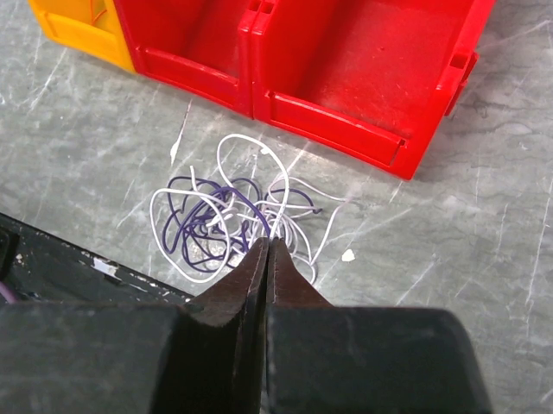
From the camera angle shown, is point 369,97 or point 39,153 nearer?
point 369,97

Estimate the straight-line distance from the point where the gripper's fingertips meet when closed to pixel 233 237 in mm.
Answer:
136

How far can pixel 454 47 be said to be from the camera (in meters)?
0.170

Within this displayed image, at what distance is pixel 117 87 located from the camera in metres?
0.333

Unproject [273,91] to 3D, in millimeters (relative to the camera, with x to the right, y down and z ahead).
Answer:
(-7, -78, 232)

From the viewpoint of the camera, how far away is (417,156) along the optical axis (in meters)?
0.201

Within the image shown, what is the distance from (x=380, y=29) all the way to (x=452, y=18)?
50mm

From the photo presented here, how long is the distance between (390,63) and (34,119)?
1.207 feet

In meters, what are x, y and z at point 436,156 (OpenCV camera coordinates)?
(0.108, -0.035, 0.239)

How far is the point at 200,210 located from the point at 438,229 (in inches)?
7.44

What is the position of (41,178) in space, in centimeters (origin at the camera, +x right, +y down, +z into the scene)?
(-25.4, -2.8, 35.3)

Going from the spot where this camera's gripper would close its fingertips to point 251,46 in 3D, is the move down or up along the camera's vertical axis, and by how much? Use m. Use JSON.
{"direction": "up", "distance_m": 0.117}

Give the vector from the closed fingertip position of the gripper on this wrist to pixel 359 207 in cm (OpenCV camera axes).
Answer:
(6.2, -1.7, 10.3)

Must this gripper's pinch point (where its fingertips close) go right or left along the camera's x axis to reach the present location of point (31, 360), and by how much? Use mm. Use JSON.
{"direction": "left", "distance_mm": 18}

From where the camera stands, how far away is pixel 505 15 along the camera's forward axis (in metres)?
0.234

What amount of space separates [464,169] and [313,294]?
0.193m

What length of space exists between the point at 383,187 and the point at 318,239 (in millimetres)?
62

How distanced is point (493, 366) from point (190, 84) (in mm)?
293

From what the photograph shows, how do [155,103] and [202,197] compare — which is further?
[155,103]

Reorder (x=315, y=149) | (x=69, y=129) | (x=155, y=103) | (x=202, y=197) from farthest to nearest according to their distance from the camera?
(x=69, y=129), (x=155, y=103), (x=202, y=197), (x=315, y=149)

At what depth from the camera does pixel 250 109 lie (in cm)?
24.5

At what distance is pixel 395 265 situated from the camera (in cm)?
24.1

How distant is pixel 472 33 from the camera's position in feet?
0.550

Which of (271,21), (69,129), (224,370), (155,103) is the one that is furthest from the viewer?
(69,129)

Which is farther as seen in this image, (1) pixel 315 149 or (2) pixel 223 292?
(1) pixel 315 149

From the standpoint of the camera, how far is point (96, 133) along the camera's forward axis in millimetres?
336

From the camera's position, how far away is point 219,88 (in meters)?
0.252
